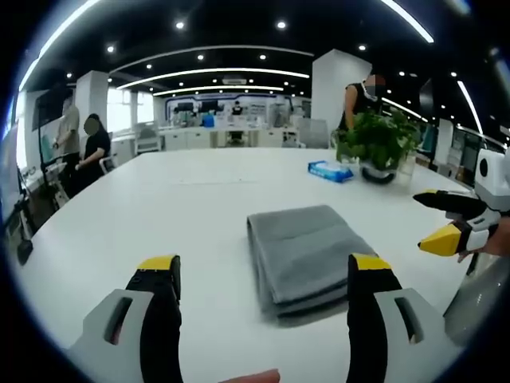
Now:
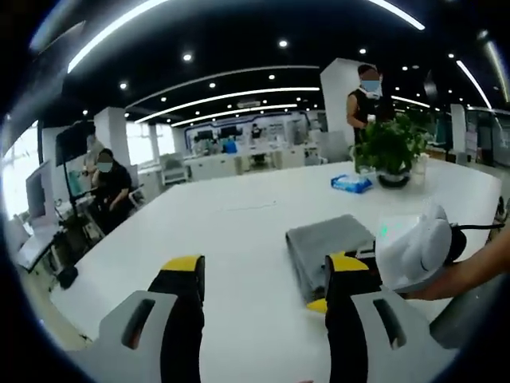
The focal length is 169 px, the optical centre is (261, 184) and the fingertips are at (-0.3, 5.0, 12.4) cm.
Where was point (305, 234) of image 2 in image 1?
[270, 222]
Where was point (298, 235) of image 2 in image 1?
[260, 222]
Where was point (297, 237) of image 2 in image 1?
[259, 223]
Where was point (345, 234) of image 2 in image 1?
[320, 228]
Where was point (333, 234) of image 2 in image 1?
[305, 226]
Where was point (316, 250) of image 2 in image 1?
[283, 244]
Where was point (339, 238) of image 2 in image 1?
[312, 231]
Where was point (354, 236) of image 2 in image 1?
[331, 231]
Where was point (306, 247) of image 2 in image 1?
[270, 238]
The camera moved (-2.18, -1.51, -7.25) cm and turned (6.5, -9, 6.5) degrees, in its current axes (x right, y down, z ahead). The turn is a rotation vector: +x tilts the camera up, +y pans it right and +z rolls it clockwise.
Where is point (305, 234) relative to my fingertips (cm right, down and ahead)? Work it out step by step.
Match in image 1: (270, 222)
Lens distortion: small
Corrected for the turn = (270, 222) rotated by (-6.5, 9, -6.5) degrees = (303, 241)
Parallax in y = 241 - 234 = 7 px, too small to triangulate
Estimated depth ≈ 33.0 cm
Right of the camera ≈ 9.0 cm
Down from the camera ≈ 10.3 cm
Offset = (right, down, depth) - fingertips = (9.0, 10.3, 33.0) - (-0.3, 5.0, 12.4) = (9.3, 5.3, 20.6) cm
Between the fingers? no
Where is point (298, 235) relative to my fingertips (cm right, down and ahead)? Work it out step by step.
Match in image 1: (260, 222)
Lens distortion: small
Corrected for the turn = (260, 222) rotated by (-6.5, 9, -6.5) degrees = (293, 242)
Parallax in y = 242 - 235 = 7 px, too small to triangulate
Estimated depth ≈ 33.3 cm
Right of the camera ≈ 7.6 cm
Down from the camera ≈ 10.5 cm
Offset = (right, down, depth) - fingertips = (7.6, 10.5, 33.3) - (-0.3, 5.0, 12.4) = (7.9, 5.5, 20.9) cm
Between the fingers? no
